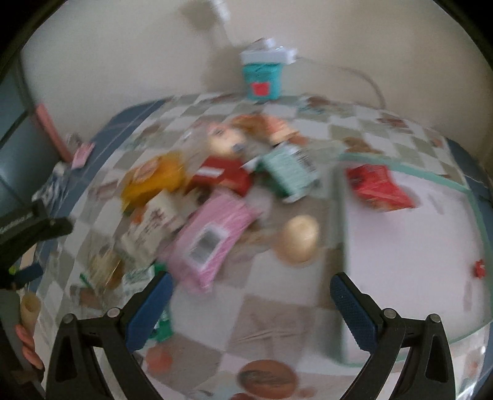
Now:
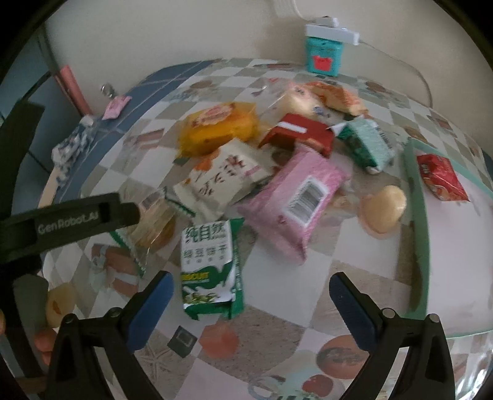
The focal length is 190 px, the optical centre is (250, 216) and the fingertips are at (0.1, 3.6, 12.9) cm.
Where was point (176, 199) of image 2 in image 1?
[122, 247]
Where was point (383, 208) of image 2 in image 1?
[289, 240]
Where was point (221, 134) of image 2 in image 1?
[151, 188]
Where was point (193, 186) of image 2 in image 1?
[132, 238]
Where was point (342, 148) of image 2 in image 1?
[263, 181]
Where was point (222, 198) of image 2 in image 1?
[151, 247]
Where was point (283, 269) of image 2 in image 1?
[200, 302]
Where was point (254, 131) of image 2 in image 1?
[182, 179]
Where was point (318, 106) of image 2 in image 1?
[238, 143]
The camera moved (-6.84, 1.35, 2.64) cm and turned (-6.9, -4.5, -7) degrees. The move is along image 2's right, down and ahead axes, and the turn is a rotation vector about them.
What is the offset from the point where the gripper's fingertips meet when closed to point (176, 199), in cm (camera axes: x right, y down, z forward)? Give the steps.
Match in image 1: (122, 247)
Lens distortion: too large to triangulate
Depth ≈ 19.1 cm
Right of the camera ≈ -7.9 cm
Down from the camera ≈ -1.9 cm
From the fingertips = (right, down, depth) − fingertips = (-7.9, -1.9, 19.1) − (0.1, 3.6, 12.9) = (-8.0, -5.5, 6.2) cm
Would the fingertips close on that exact spot? no
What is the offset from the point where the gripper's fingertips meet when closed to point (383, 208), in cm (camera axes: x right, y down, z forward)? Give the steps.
Match in image 1: (289, 240)
Lens distortion: too large to triangulate
Depth ≈ 13.2 cm
Right of the camera ≈ 11.3 cm
Down from the camera ≈ -0.7 cm
From the fingertips = (right, down, depth) − fingertips = (11.3, -0.7, 13.2) − (0.1, 3.6, 12.9) = (11.2, -4.3, 0.3) cm
Would the fingertips close on that exact spot? no
